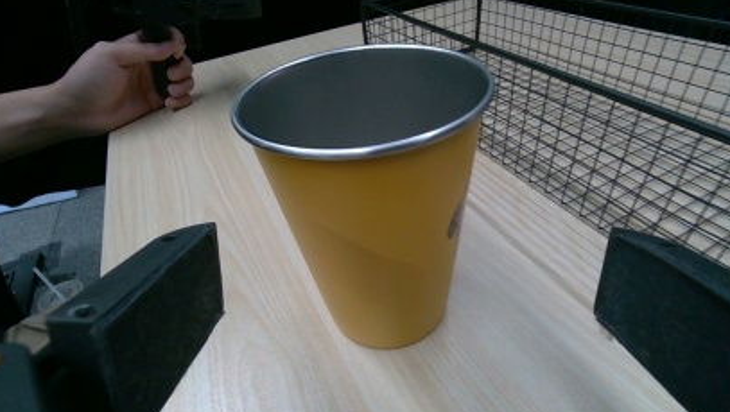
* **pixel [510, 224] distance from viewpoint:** 23 centimetres
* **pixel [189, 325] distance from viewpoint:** 8 centimetres
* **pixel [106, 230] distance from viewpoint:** 27 centimetres
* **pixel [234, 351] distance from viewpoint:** 19 centimetres
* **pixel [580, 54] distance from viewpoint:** 42 centimetres
